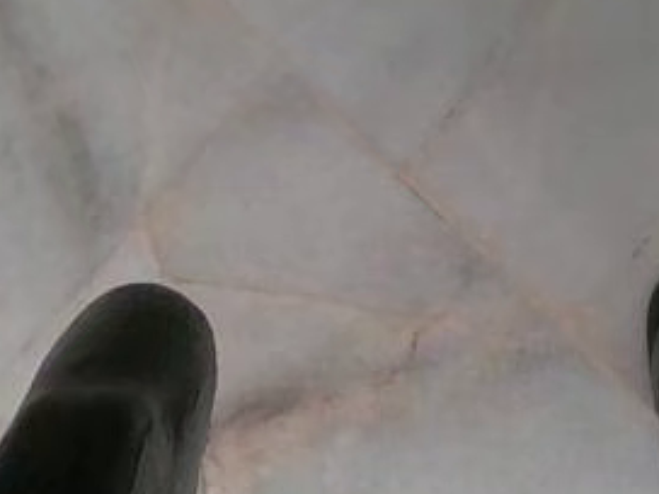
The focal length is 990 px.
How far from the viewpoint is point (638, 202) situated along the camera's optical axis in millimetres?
577

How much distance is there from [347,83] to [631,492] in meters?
0.300

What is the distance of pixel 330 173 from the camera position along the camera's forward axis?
60.9cm

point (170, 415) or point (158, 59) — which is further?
point (158, 59)

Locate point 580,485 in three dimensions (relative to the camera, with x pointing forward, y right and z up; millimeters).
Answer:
(583, 150, -144)

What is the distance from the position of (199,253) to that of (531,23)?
24.6cm

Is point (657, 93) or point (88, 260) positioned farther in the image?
point (88, 260)

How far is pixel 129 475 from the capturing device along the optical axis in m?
0.070

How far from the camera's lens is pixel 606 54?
58.3 centimetres

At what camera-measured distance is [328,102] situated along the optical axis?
60.9 cm

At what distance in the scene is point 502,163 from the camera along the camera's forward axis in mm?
591

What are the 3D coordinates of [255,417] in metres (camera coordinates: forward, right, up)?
(0.618, -0.046, -0.107)

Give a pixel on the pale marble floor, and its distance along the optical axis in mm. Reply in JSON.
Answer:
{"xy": [386, 27], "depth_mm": 605}

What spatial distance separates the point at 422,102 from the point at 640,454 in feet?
0.811

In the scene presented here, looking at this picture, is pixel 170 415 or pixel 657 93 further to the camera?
pixel 657 93

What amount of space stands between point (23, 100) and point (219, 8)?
140 mm

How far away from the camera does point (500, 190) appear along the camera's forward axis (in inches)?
23.27

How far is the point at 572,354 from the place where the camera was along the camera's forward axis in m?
0.584
